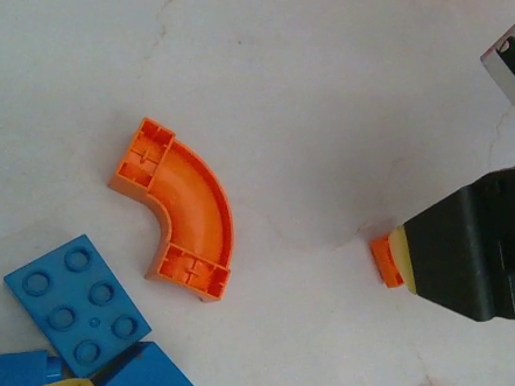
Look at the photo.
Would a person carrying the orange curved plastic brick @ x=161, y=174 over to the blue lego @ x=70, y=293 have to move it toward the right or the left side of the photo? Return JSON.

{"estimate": "left"}

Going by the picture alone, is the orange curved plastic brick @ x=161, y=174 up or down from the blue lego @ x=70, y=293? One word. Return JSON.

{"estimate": "up"}

